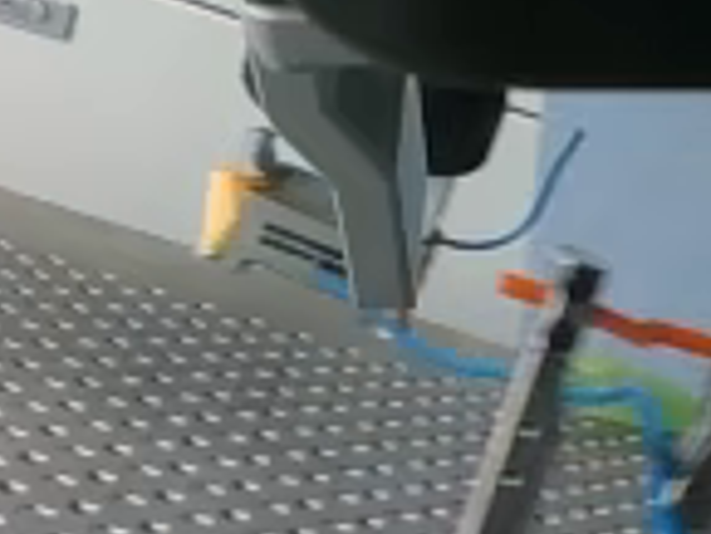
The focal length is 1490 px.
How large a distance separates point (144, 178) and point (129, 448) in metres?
0.679

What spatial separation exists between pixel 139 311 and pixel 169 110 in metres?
0.555

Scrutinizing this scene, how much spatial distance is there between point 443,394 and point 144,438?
14.9 centimetres

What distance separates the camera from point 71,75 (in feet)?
3.675

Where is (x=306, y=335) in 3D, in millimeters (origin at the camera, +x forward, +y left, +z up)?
(613, 19, -28)

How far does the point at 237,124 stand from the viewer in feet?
3.687

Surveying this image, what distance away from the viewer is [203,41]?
1.107 metres

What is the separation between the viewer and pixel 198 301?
2.011ft

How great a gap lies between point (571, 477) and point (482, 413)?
0.167 ft

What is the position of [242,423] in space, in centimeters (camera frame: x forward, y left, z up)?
(51.9, 3.7, -5.3)

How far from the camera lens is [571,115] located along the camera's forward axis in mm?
994

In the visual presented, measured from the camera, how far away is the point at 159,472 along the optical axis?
47.0 cm

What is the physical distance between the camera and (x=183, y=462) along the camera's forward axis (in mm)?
480

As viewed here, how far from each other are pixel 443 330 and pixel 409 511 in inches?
7.43

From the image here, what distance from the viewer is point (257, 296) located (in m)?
0.636

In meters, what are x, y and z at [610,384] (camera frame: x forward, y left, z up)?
(0.650, -0.112, -0.052)

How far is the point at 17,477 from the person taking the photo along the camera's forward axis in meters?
0.442
